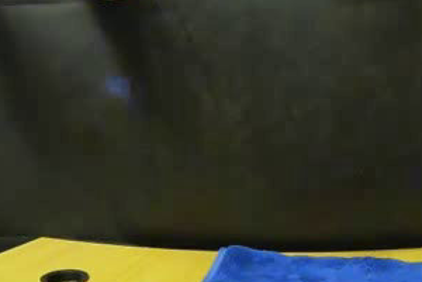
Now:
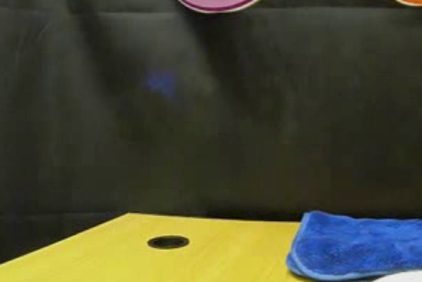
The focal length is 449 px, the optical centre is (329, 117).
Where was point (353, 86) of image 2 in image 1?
[285, 83]
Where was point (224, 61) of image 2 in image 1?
[133, 56]
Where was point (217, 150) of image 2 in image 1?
[128, 165]
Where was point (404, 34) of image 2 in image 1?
[349, 14]
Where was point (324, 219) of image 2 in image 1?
[245, 256]
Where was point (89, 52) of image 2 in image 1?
out of view
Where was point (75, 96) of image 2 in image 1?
out of view
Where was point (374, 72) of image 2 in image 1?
[311, 64]
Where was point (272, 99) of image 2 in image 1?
[187, 101]
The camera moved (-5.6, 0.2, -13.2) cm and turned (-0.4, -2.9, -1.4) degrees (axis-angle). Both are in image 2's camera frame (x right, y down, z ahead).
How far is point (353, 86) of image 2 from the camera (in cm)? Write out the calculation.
In image 1: (285, 83)
Lens distortion: too large to triangulate
Estimated depth ≈ 61.5 cm
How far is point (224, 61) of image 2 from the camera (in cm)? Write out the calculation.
In image 1: (133, 56)
Lens distortion: too large to triangulate
Estimated depth ≈ 63.7 cm
